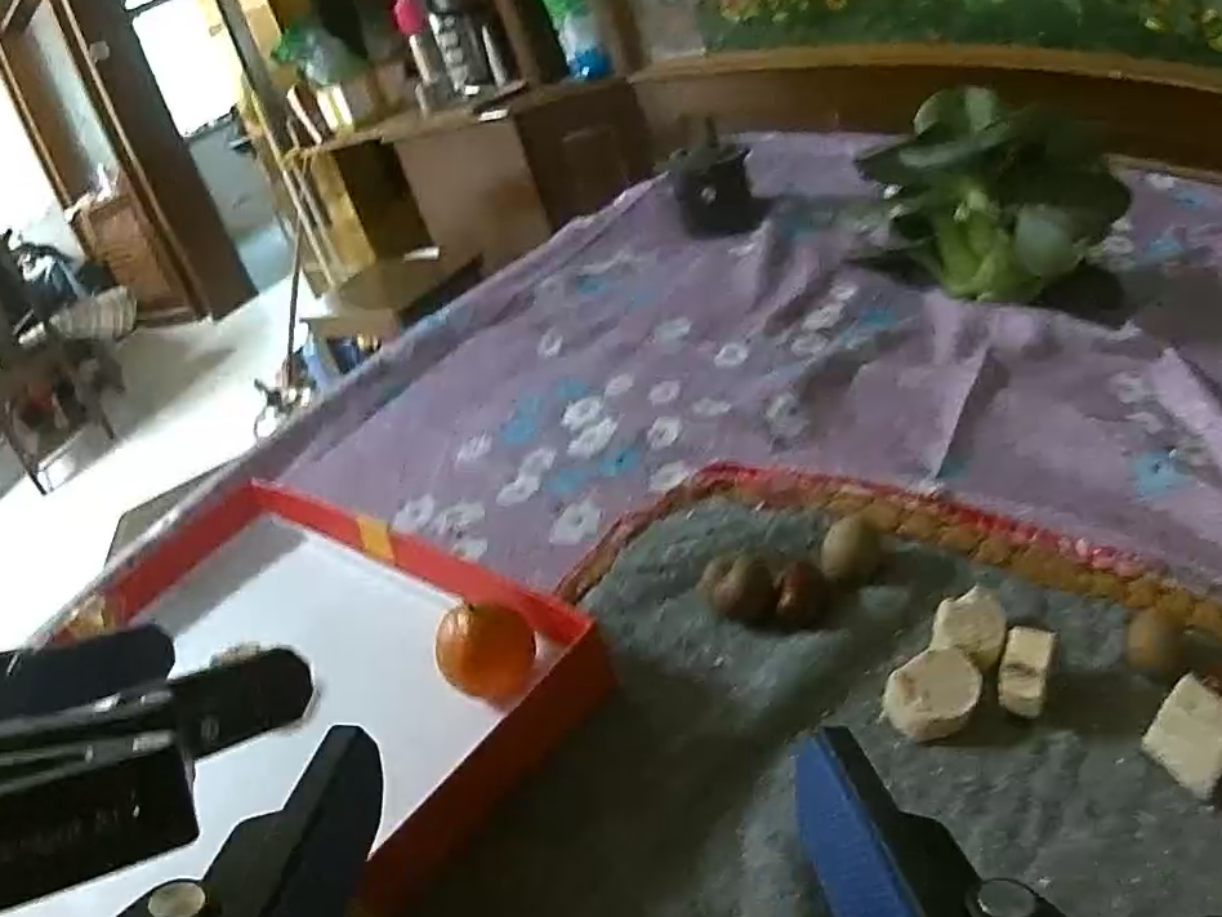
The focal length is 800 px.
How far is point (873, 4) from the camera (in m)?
1.041
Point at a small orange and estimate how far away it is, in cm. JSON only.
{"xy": [480, 645], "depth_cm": 25.8}
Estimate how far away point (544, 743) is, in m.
0.242
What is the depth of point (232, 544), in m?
0.410
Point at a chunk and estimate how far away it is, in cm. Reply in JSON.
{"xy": [1196, 731], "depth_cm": 16.4}
